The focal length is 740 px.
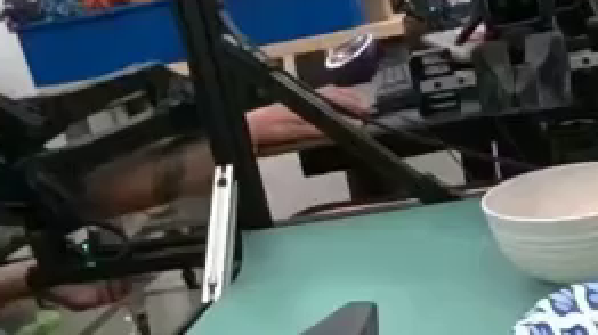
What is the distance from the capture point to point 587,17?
0.579 metres

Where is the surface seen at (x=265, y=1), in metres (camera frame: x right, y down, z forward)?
(-0.094, -0.548, 2.544)

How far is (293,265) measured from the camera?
696 millimetres

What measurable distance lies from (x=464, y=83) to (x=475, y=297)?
208mm

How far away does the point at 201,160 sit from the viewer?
0.862m

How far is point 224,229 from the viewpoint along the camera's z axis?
0.743 metres

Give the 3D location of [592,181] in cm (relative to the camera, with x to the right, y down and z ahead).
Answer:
(25.5, 1.1, 60.7)

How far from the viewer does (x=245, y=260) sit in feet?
2.409

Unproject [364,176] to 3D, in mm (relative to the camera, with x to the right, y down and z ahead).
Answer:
(78, 11, 860)

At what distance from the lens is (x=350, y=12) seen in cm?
257.4

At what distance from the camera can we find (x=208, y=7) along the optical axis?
0.789 metres

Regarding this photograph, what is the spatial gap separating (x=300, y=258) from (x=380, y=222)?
0.319 ft

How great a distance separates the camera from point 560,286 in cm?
53.3

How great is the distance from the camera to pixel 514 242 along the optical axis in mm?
525
